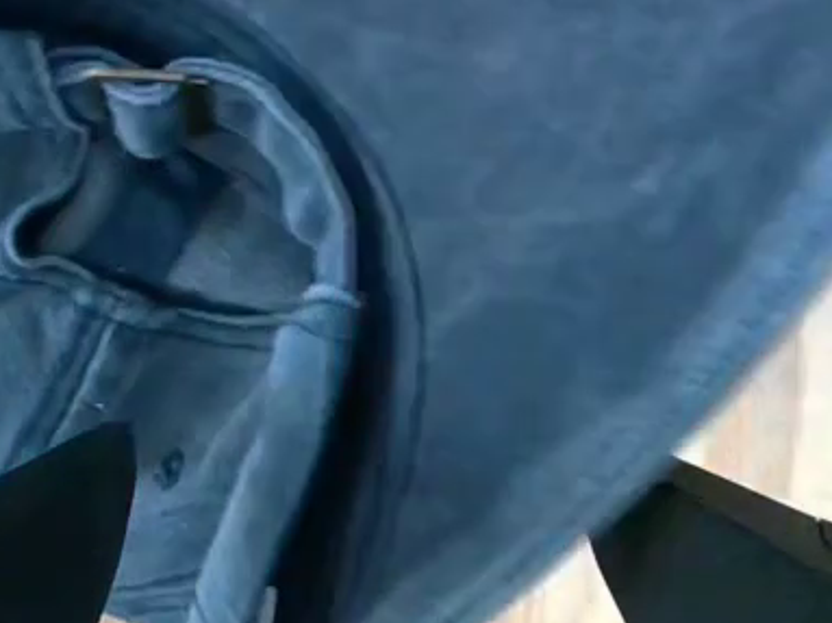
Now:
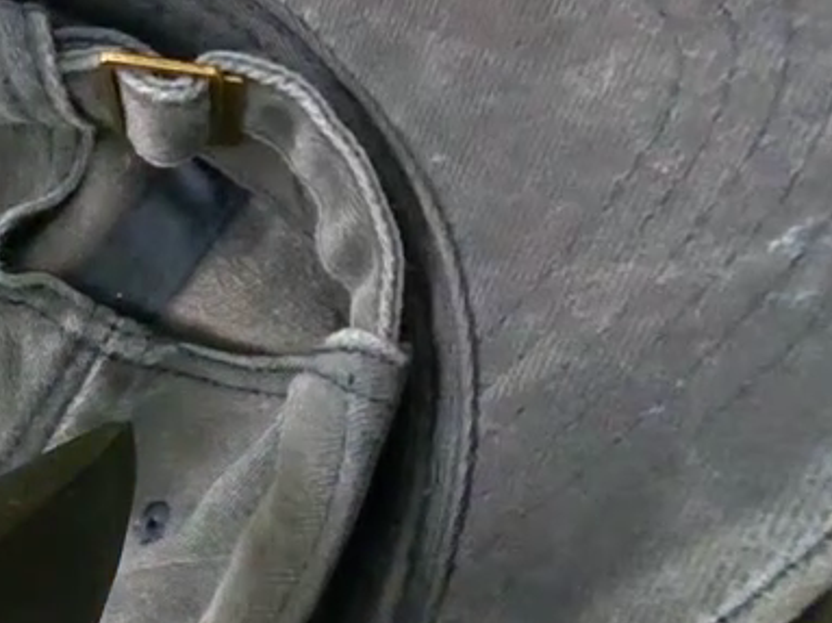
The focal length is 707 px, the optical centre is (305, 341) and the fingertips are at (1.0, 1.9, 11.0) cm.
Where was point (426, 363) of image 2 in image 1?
[380, 306]
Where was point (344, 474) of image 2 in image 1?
[319, 408]
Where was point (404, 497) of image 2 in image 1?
[369, 419]
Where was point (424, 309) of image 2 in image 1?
[376, 261]
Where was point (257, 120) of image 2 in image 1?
[225, 113]
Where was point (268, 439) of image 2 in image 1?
[260, 387]
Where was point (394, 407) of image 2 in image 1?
[354, 344]
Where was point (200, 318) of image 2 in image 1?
[194, 284]
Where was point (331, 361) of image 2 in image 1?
[306, 313]
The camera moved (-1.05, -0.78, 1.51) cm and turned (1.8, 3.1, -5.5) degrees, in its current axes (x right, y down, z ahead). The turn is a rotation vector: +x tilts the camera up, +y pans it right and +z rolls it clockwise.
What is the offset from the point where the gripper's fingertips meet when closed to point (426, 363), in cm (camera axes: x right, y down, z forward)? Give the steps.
Same point in image 1: (380, 306)
Lens distortion: small
Corrected for the turn = (380, 306) rotated by (-1.8, -3.1, 5.5) degrees = (343, 334)
Disparity in x = 343 - 426 = -83 px
Pixels from centre = 343 - 305 = 38 px
Depth = (focal length * move right - pixels from centre * move ahead) / disparity = (707 * (-1.05) - 38 * 1.51) / (-83) = (-742.35 - 57.38) / (-83) = -799.73 / (-83) = 9.6 cm
Right of the camera = (x - centre x) * depth / focal length = (426 - 305) * 9.6 / 707 = 1.6 cm
Down from the camera = (y - centre y) * depth / focal length = (363 - 341) * 9.6 / 707 = 0.3 cm
From the fingertips = (right, down, depth) - fingertips = (1.6, 0.3, 9.6) - (1.0, 1.9, 11.0) = (0.6, -1.6, -1.4) cm
Would the fingertips close on that exact spot? no
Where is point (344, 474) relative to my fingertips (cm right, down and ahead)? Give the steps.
Same point in image 1: (319, 408)
Lens distortion: small
Corrected for the turn = (319, 408) rotated by (-1.8, -3.1, 5.5) degrees = (273, 430)
Disparity in x = 273 - 344 = -71 px
Pixels from centre = 273 - 305 = -32 px
Depth = (focal length * move right - pixels from centre * move ahead) / disparity = (707 * (-1.05) - (-32) * 1.51) / (-71) = (-742.35 - (-48.32)) / (-71) = -694.03 / (-71) = 9.8 cm
Right of the camera = (x - centre x) * depth / focal length = (344 - 305) * 9.8 / 707 = 0.5 cm
Down from the camera = (y - centre y) * depth / focal length = (474 - 341) * 9.8 / 707 = 1.8 cm
From the fingertips = (right, down, depth) - fingertips = (0.5, 1.8, 9.8) - (1.0, 1.9, 11.0) = (-0.5, -0.1, -1.2) cm
Would the fingertips close on that exact spot? yes
